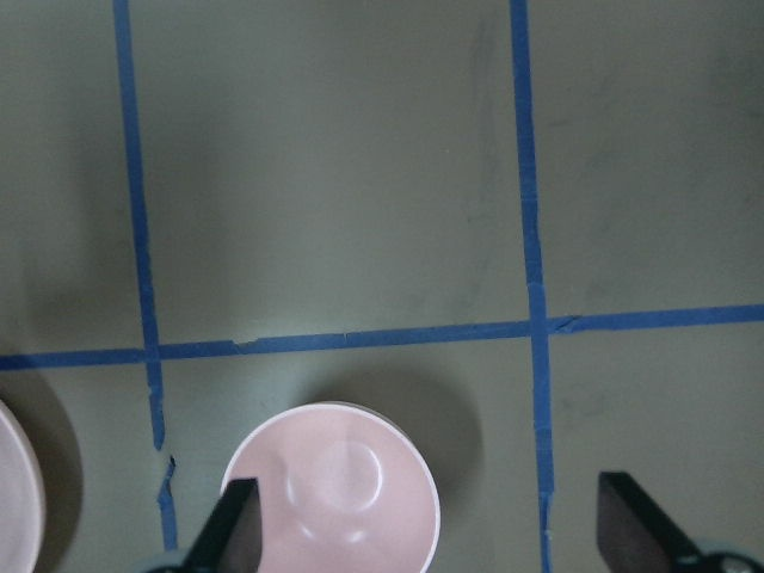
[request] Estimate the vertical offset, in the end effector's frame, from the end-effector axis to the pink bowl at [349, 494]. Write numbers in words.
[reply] ninety millimetres down
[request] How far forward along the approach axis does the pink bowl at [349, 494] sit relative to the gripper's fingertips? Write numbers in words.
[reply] one hundred seventy-six millimetres
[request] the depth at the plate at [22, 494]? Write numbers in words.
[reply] three hundred sixty-three millimetres
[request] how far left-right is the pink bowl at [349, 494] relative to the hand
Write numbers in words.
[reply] thirty-five millimetres to the left
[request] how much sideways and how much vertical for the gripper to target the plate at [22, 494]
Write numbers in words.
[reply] two hundred fifty-three millimetres to the left; ninety-nine millimetres down
